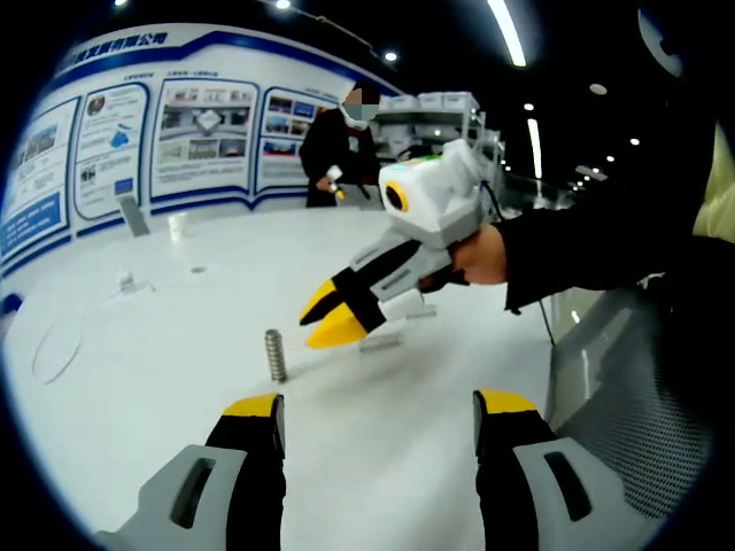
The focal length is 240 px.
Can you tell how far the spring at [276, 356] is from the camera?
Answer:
approximately 19.6 centimetres
